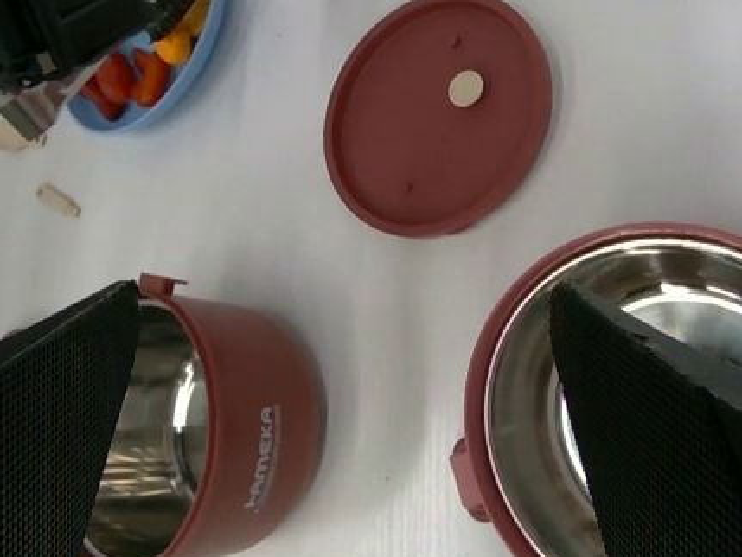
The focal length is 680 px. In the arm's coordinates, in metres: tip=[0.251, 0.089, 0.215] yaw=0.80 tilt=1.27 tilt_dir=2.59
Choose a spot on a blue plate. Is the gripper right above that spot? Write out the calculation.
Blue plate: at (137, 118)
Going straight down, the gripper lands at: (606, 362)
Offset right in the picture ≈ -0.323 m
Offset up in the picture ≈ 0.198 m
Picture right, in the arm's axes = (cos(yaw), sin(yaw)) = (cos(0.80), sin(0.80)) = (0.697, 0.717)
Picture up, in the arm's axes = (-sin(yaw), cos(yaw)) = (-0.717, 0.697)
Move = offset right × picture right + offset up × picture up = -0.323 × (0.697, 0.717) + 0.198 × (-0.717, 0.697) = (-0.367, -0.094) m
Target = tip + move = (0.251, 0.089) + (-0.367, -0.094) = (-0.116, -0.005) m
Length of the move = √((-0.367)² + (-0.094)²) = 0.379 m
Lined up (within 0.02 m)? 0.379 ≥ 0.02, so no
